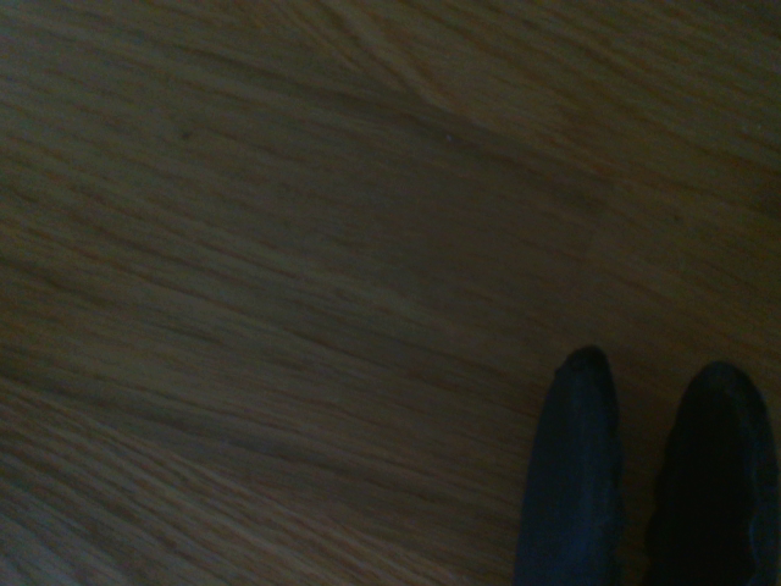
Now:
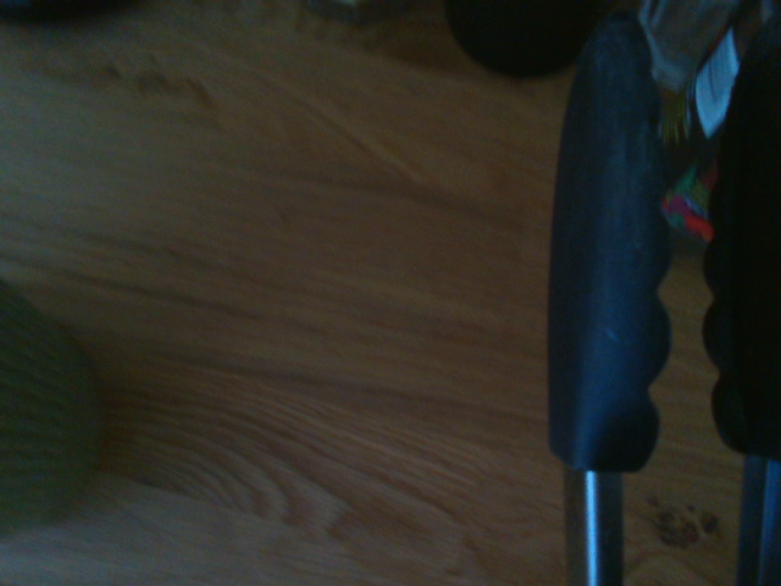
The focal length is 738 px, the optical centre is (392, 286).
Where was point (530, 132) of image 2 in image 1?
[647, 35]
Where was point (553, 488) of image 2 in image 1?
out of view
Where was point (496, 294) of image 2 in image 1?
[531, 322]
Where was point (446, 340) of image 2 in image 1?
[429, 387]
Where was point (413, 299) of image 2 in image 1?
[384, 306]
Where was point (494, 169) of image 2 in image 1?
[571, 92]
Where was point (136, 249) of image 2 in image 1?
out of view
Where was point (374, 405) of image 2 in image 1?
[284, 484]
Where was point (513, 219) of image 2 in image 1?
[586, 190]
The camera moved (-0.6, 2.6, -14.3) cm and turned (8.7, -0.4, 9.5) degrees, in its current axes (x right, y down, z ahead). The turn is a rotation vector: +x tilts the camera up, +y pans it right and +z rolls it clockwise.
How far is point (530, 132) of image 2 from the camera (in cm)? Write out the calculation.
Match in image 1: (647, 35)
Lens distortion: small
Without the rotation = (647, 35) rotated by (-8.7, 0.4, -9.5) degrees = (608, 117)
Parallax in x = 608 − 530 = 78 px
Pixels from centre = 608 − 392 = 216 px
Depth = (focal length × move right − pixels from centre × move ahead) / parallax = (738 × (-0.6) − 216 × (-14.3)) / 78 = (-442.8 − (-3088.8)) / 78 = 2646 / 78 = 33.9 cm
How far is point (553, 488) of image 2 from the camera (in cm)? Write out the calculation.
Match in image 1: out of view, so can't triangulate
Depth by eye ≈ 30.2 cm
